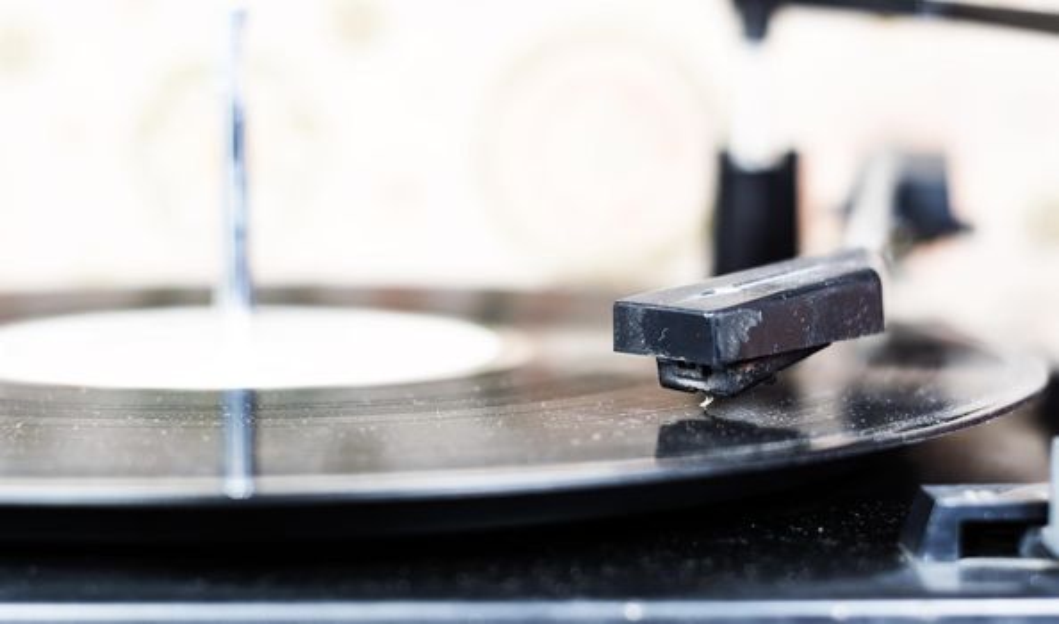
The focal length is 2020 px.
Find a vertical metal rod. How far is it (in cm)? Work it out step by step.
Position in the image: (236, 182)
Edges: (236, 8), (239, 314)
Span in pixels = √((239 - 236)² + (314 - 8)²) = 306 px
Real span ≈ 5.5 cm
Depth = focal length × real span / span in pixels = 2020 × 5.5 / 306 = 36.3 cm
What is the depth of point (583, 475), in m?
0.238
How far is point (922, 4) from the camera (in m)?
0.372
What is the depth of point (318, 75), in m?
0.478
